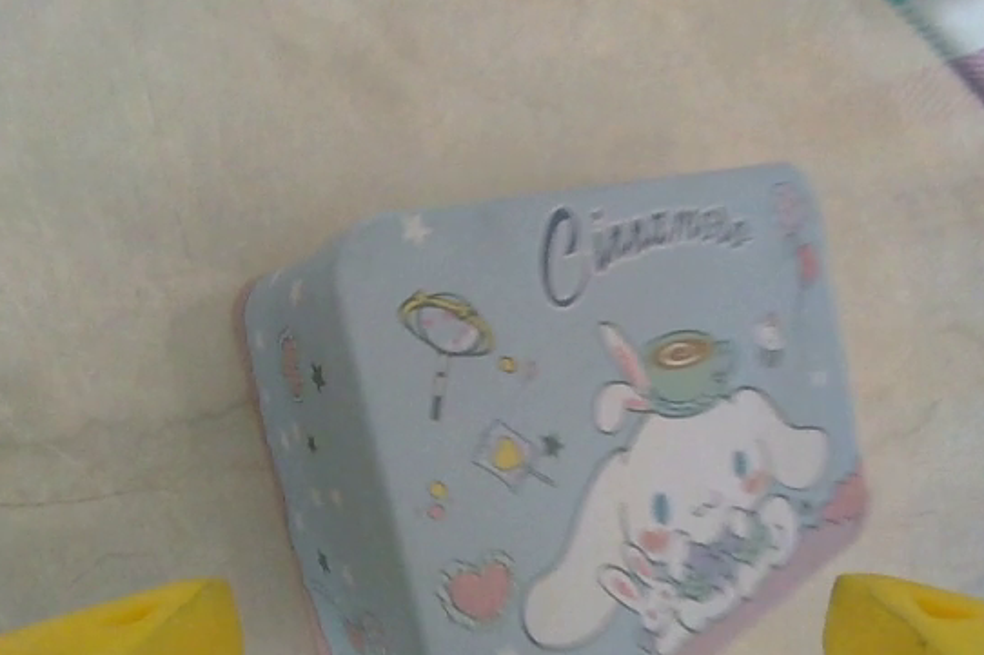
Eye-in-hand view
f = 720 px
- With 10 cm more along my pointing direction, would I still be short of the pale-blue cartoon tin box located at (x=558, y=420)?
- no
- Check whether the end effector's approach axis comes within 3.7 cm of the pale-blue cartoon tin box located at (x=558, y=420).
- yes
